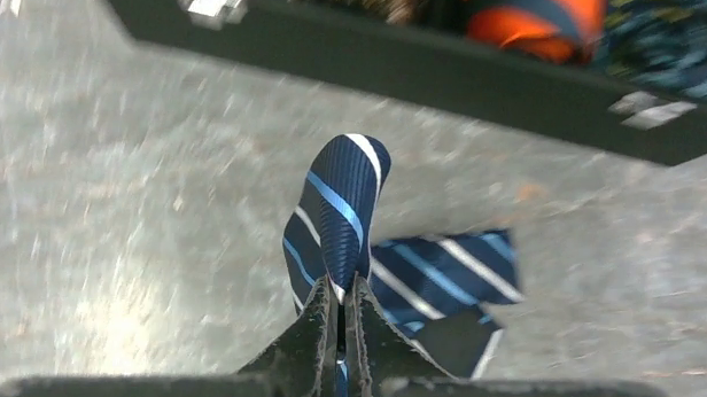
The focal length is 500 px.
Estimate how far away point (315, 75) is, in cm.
29.4
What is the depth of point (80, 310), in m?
0.274
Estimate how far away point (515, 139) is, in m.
0.311
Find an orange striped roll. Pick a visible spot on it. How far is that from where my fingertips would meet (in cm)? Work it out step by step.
Where the fingertips would meet: at (343, 288), depth ≈ 15.0 cm
Orange striped roll: at (535, 1), depth ≈ 23.5 cm
Forward = object depth − fingertip depth = 23.5 − 15.0 = 8.5 cm
Right of the fingertips ≈ 9.1 cm
Down from the fingertips ≈ -12.7 cm
Distance = √(forward² + right² + down²) = √(8.5² + 9.1² + (-12.7)²) = 17.8 cm
